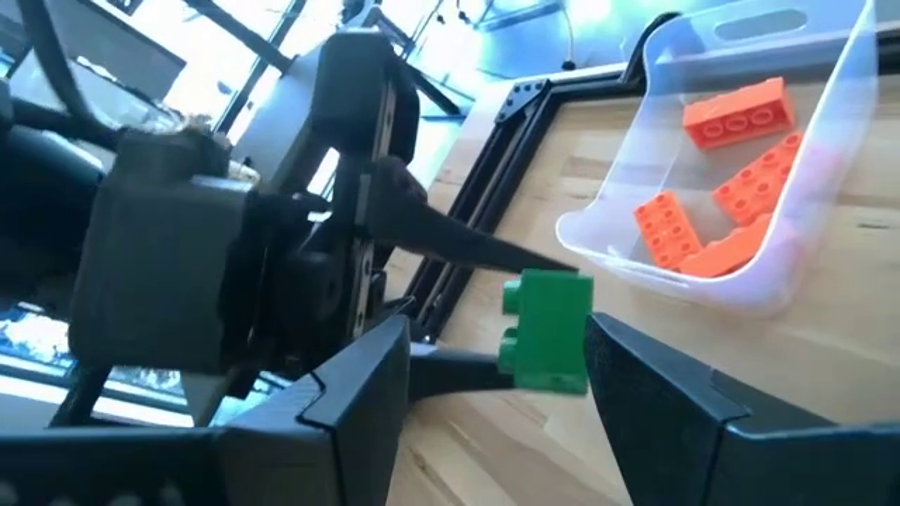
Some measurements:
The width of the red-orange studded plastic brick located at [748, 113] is 3.7 centimetres.
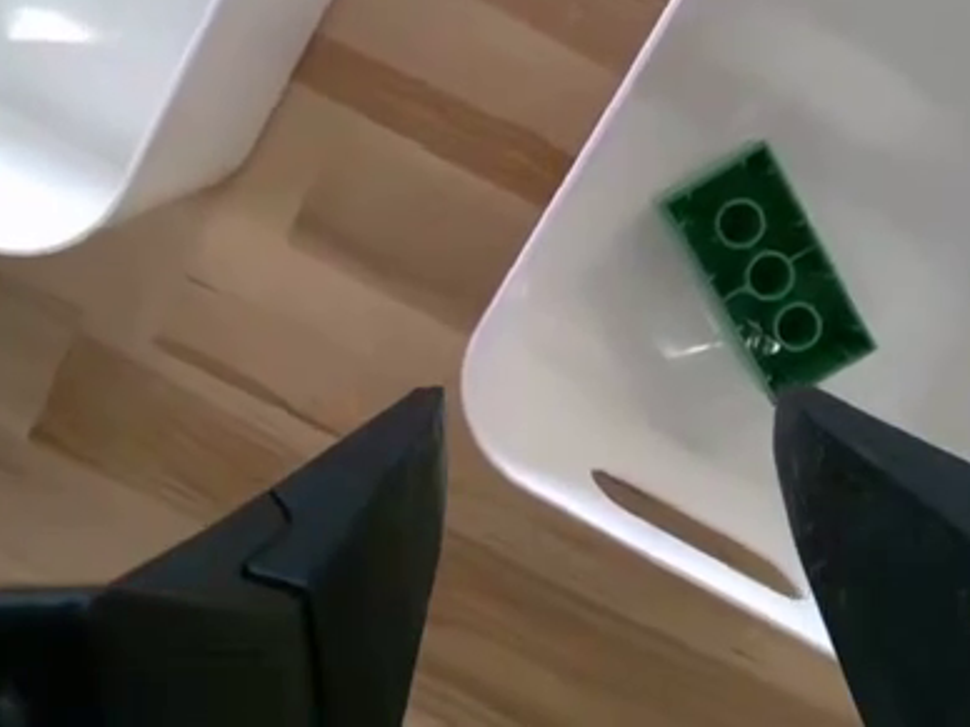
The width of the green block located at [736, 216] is 3.1 centimetres.
